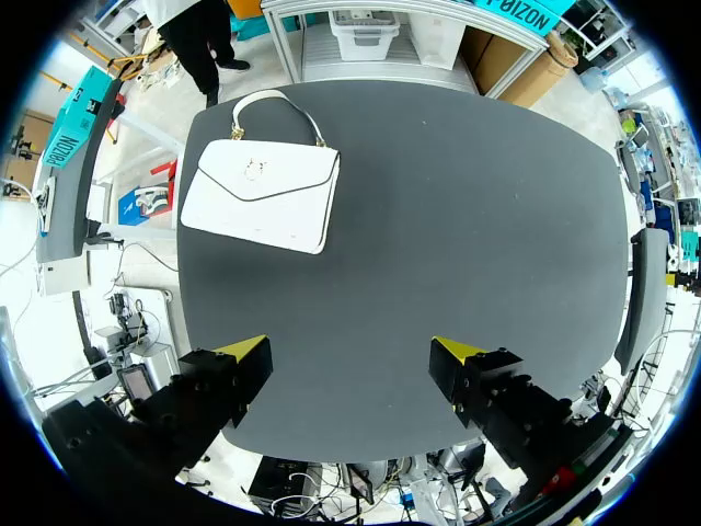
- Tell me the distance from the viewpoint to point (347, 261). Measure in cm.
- approx. 31.6 centimetres
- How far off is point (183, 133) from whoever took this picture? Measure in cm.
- approx. 102.3 centimetres
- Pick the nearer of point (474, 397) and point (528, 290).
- point (474, 397)
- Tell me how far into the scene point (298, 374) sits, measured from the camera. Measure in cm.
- approx. 32.4 centimetres
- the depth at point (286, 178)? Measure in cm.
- approx. 25.1 centimetres
